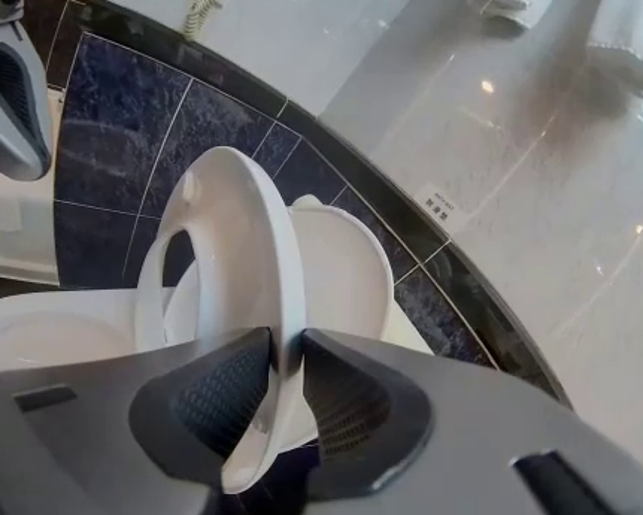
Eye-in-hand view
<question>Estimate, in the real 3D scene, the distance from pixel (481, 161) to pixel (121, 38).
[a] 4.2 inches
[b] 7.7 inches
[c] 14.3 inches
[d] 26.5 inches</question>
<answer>d</answer>
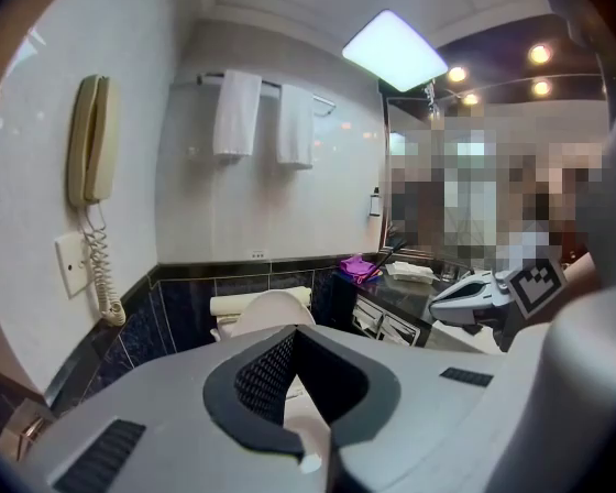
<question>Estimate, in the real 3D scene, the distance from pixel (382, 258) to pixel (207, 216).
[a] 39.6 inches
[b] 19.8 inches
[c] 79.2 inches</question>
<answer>a</answer>
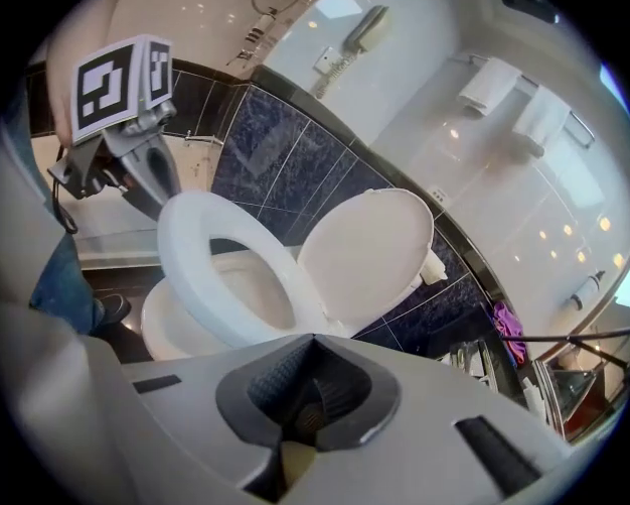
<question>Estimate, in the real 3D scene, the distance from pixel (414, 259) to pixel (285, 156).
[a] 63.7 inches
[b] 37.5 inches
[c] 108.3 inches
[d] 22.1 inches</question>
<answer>d</answer>
